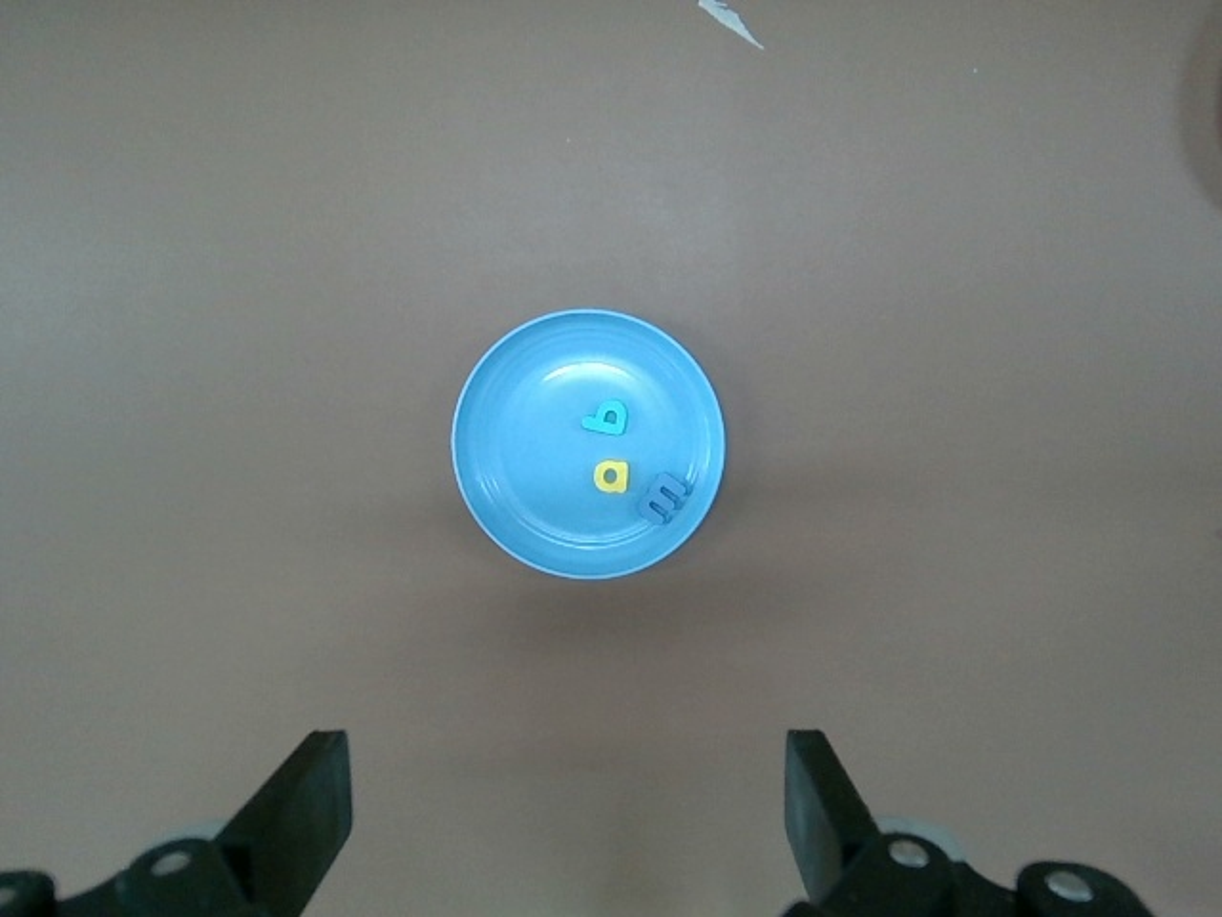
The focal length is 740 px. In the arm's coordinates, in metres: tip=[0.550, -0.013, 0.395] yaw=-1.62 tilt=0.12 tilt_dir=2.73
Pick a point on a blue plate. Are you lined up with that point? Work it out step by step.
Blue plate: at (587, 444)
Where the gripper would land: (626, 442)
Error right in the picture ≈ -0.029 m
Error up in the picture ≈ 0.000 m
Picture right, in the arm's axes = (cos(yaw), sin(yaw)) = (cos(-1.62), sin(-1.62)) = (-0.049, -0.999)
Picture up, in the arm's axes = (-sin(yaw), cos(yaw)) = (0.999, -0.049)
Move = error right × picture right + error up × picture up = -0.029 × (-0.049, -0.999) + 0.000 × (0.999, -0.049) = (0.001, 0.029) m
Goal = tip + move = (0.550, -0.013) + (0.001, 0.029) = (0.551, 0.016) m
Distance to move = √(0.001² + 0.029²) = 0.029 m
Lined up (within 0.02 m)? 0.029 ≥ 0.02, so no
